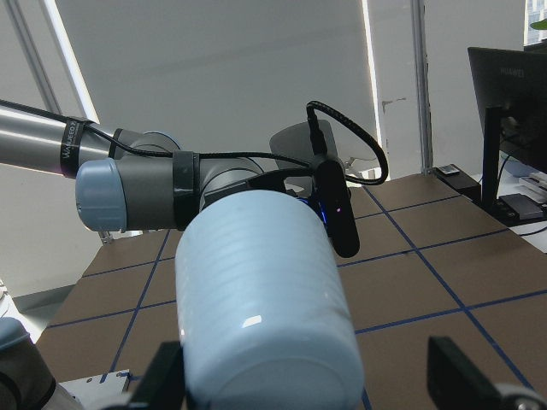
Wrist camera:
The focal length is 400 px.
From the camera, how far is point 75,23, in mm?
1996 mm
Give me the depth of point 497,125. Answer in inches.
43.7 in
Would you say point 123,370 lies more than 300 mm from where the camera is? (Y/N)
Y
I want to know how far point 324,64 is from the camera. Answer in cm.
218.7 cm
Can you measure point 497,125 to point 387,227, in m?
0.419 m
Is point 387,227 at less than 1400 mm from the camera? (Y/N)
Y
